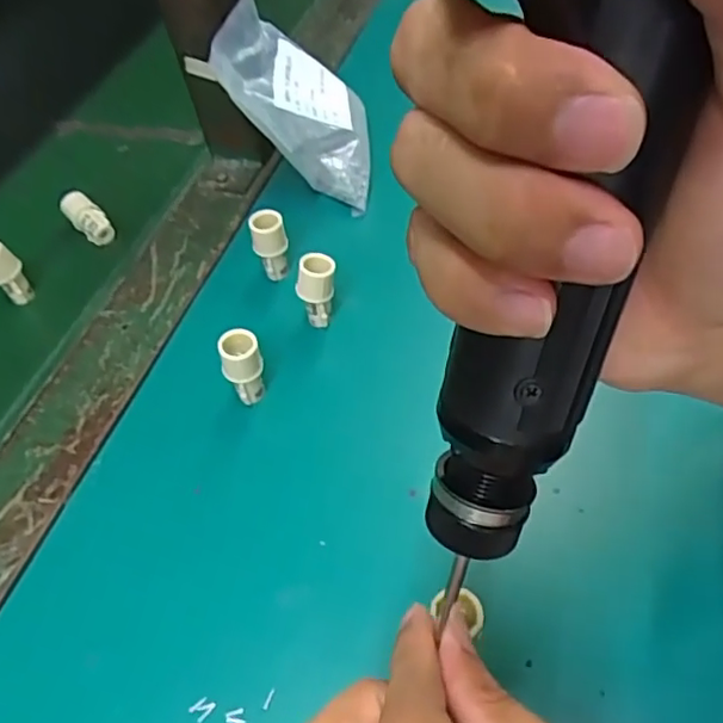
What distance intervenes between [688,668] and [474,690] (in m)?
0.14

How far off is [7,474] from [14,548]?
0.04m

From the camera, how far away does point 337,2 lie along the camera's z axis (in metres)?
0.61

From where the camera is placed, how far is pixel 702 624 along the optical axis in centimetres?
28.4

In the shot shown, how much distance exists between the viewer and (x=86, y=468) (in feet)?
1.13

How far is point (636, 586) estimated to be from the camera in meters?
0.29

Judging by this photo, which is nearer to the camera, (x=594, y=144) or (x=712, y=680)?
(x=594, y=144)

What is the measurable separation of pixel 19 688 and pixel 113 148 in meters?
0.39

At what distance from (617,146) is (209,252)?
1.154 ft

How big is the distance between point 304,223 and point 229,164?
0.07 metres

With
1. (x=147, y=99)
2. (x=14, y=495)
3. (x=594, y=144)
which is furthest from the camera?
(x=147, y=99)

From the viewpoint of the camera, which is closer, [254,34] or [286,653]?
[286,653]

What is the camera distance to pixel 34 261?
48.9cm

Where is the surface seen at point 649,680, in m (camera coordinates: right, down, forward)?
(0.116, 0.128, 0.281)

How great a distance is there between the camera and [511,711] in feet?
0.62

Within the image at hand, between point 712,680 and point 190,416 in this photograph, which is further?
point 190,416

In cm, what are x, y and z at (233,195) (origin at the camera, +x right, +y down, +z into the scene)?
(-8.6, -11.1, 46.8)

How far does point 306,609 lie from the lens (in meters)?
0.29

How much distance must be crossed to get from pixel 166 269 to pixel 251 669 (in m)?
0.24

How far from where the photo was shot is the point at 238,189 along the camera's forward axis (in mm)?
471

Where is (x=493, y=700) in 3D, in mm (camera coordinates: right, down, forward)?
(36, 93, 192)

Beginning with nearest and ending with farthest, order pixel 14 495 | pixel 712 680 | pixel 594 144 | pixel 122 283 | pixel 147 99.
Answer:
pixel 594 144 < pixel 712 680 < pixel 14 495 < pixel 122 283 < pixel 147 99

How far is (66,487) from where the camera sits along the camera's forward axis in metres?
0.34
